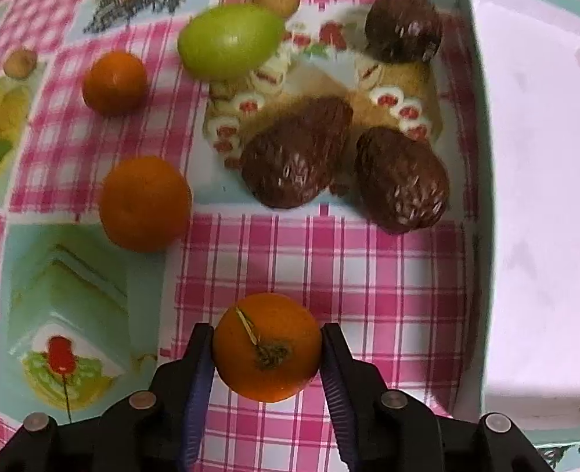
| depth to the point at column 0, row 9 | 8.7 inches |
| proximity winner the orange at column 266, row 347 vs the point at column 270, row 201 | the orange at column 266, row 347 |
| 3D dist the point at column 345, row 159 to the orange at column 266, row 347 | 3.3 inches |
